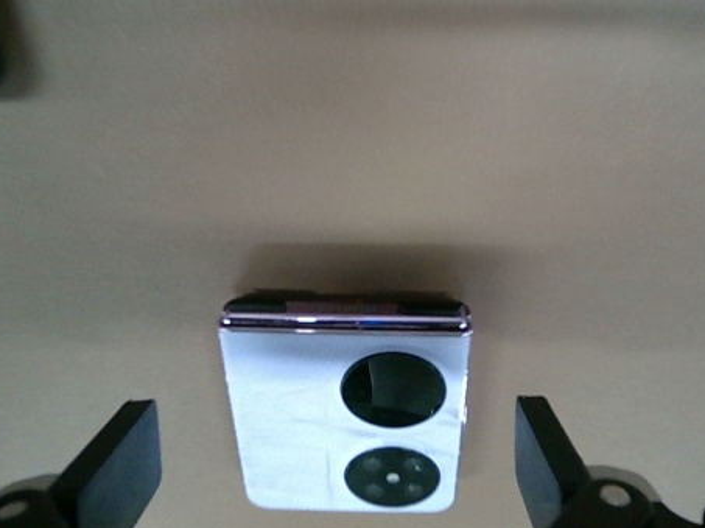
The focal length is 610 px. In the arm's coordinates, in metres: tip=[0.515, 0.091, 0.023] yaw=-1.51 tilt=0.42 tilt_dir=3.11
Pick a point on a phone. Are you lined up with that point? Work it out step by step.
Phone: pixel (347, 383)
Going straight down, the gripper lands at: (345, 365)
Gap right in the image ≈ 0.001 m
Gap up in the image ≈ -0.008 m
Image right, in the arm's axes = (cos(yaw), sin(yaw)) = (cos(-1.51), sin(-1.51)) = (0.061, -0.998)
Image up, in the arm's axes = (-sin(yaw), cos(yaw)) = (0.998, 0.061)
Move = gap right * image right + gap up * image up = 0.001 * (0.061, -0.998) + (-0.008) * (0.998, 0.061) = (-0.008, -0.001) m
Goal = tip + move = (0.515, 0.091) + (-0.008, -0.001) = (0.507, 0.090) m
Length of the move = sqrt((-0.008)^2 + (-0.001)^2) = 0.008 m
Lined up (within 0.02 m)? 0.008 < 0.02, so yes
